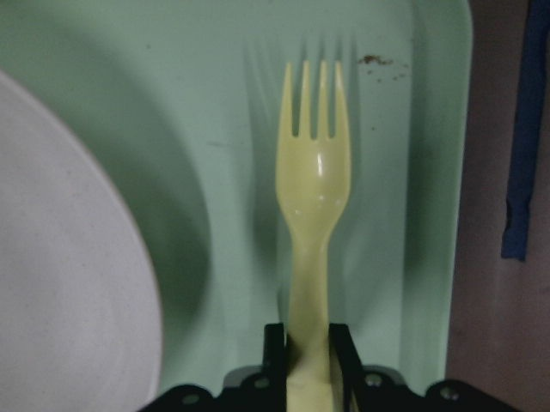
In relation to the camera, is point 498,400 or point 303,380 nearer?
point 498,400

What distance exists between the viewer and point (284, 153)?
0.139 m

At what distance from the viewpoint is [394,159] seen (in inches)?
5.78

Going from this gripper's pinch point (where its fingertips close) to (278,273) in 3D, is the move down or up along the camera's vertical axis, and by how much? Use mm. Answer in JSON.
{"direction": "up", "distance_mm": 32}

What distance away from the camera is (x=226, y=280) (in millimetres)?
157

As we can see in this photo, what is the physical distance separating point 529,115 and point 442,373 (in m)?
0.108

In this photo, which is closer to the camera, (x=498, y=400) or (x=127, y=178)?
(x=498, y=400)

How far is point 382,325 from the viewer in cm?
16.5

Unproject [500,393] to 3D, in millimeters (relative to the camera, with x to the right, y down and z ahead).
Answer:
(101, 84, 178)

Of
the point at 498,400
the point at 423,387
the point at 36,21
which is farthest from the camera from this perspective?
the point at 423,387

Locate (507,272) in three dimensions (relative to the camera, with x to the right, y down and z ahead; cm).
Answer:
(9.5, 2.7, 16.3)

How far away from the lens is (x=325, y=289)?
0.148 m

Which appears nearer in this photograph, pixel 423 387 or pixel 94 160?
pixel 94 160

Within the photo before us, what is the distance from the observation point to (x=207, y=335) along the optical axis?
163 mm

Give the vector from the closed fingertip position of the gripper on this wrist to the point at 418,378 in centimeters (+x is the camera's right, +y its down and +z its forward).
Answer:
(4.9, 1.6, 1.1)

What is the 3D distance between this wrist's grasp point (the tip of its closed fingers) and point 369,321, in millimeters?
29

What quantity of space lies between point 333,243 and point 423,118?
0.056 metres

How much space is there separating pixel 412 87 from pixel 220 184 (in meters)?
0.077

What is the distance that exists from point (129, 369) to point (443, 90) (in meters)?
0.153

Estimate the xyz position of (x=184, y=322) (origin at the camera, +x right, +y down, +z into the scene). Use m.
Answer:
(-0.037, 0.047, 0.161)

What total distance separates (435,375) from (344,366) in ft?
0.215

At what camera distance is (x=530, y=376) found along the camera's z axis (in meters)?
0.177

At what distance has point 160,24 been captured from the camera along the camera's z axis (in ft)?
0.432

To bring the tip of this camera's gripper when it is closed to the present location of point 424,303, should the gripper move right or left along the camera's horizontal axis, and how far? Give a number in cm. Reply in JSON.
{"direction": "right", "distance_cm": 4.7}

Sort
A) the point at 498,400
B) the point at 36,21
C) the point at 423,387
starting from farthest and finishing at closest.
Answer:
the point at 423,387 → the point at 36,21 → the point at 498,400

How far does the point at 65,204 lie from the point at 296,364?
4.01 inches

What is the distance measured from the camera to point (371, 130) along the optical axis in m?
0.144
